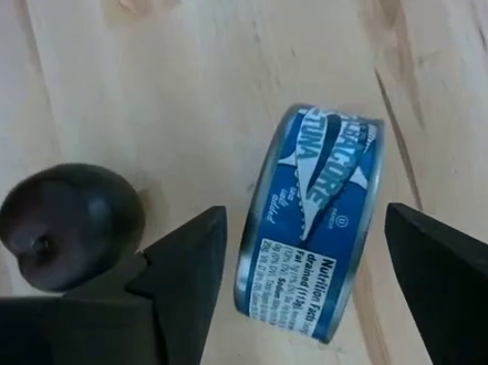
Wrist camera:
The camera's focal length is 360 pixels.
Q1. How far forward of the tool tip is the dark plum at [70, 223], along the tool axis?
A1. 32 mm

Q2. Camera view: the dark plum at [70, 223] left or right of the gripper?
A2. left

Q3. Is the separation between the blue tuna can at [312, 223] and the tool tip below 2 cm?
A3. yes

